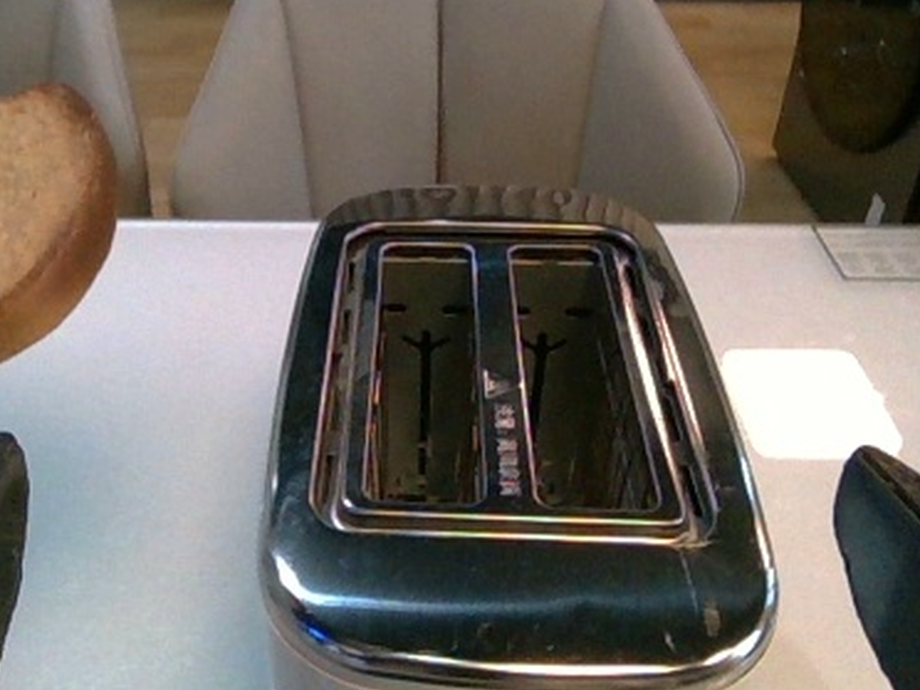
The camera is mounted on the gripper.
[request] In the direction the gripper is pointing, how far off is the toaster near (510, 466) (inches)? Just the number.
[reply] 6.1
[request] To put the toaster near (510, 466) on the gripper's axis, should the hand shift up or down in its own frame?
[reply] down
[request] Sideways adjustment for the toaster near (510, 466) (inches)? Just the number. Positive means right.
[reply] 1.6
